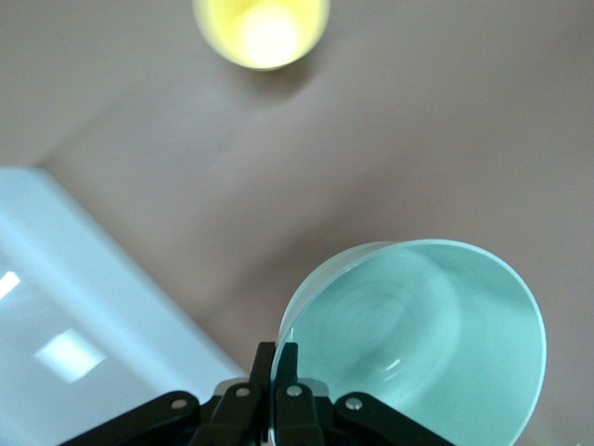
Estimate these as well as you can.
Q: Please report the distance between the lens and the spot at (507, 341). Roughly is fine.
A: 0.17 meters
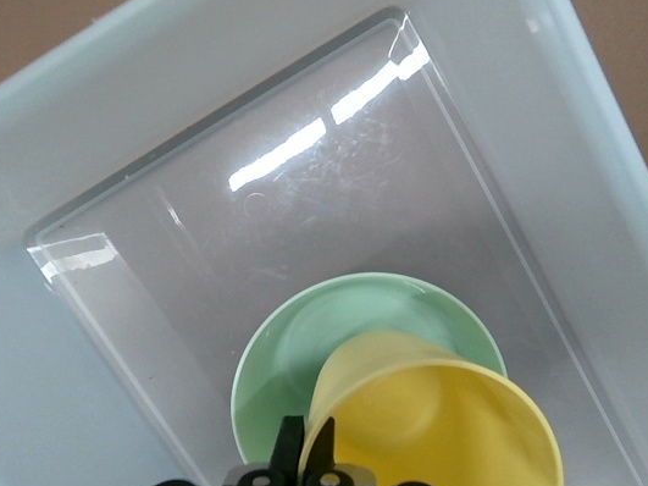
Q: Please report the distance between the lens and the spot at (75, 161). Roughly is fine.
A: 0.19 meters
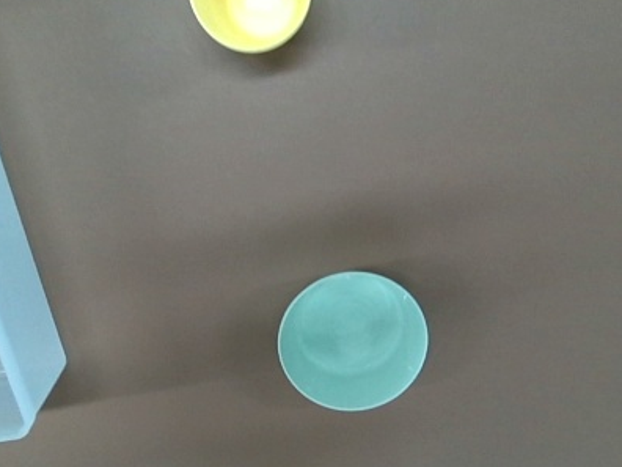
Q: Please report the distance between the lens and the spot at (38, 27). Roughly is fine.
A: 0.47 meters
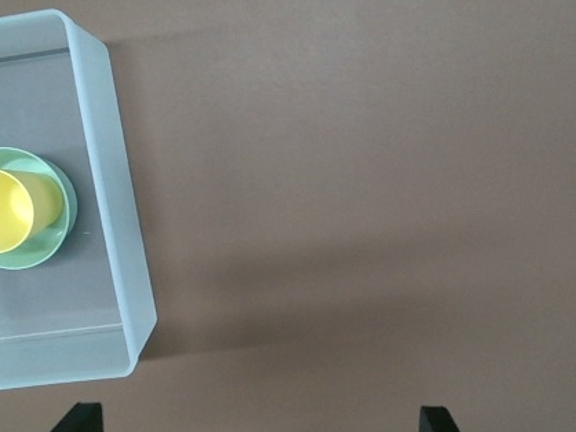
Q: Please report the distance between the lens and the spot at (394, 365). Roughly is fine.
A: 0.58 meters
